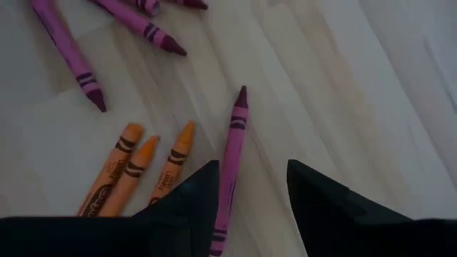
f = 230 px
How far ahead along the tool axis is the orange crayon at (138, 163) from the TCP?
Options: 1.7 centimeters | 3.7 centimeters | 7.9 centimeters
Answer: 1.7 centimeters
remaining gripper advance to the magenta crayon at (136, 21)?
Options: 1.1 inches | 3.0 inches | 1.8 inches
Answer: 1.8 inches
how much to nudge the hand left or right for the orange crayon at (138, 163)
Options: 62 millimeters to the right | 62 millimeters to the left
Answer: 62 millimeters to the left
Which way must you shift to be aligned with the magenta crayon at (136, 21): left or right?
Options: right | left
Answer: left
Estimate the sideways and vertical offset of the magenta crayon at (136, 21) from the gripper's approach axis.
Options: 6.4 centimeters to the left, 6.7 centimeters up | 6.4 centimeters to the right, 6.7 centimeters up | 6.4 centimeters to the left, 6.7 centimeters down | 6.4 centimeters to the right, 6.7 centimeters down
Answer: 6.4 centimeters to the left, 6.7 centimeters up
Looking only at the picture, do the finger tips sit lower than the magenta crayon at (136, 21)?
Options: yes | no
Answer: yes
